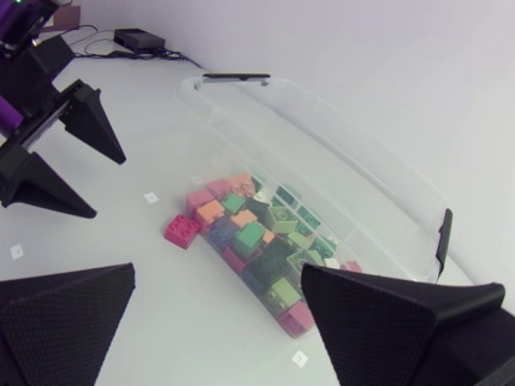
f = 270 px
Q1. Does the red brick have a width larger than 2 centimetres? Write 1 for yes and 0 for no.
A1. 1

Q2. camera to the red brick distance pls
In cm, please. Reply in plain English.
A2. I'd estimate 32.2 centimetres.

